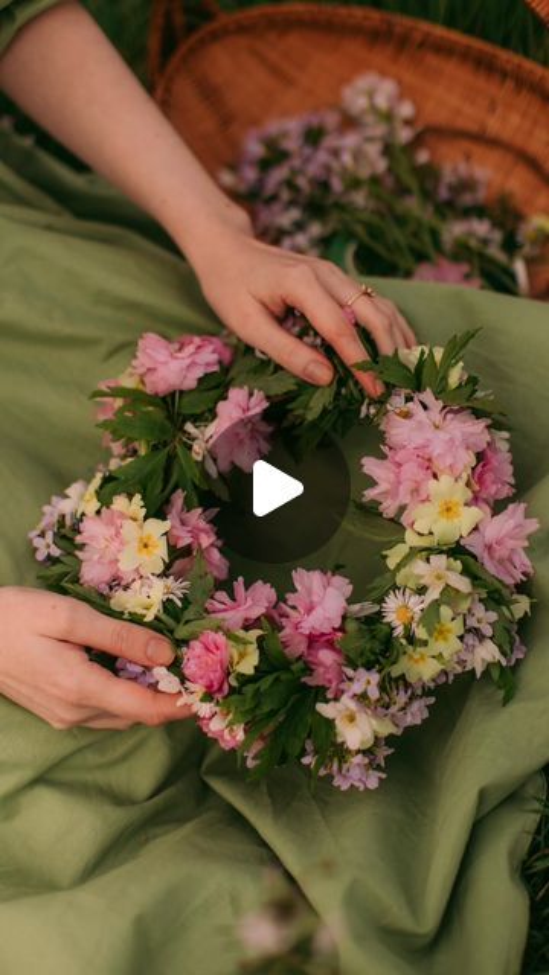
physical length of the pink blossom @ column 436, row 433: 2.6 inches.
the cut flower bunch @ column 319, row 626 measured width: 11.9 inches.
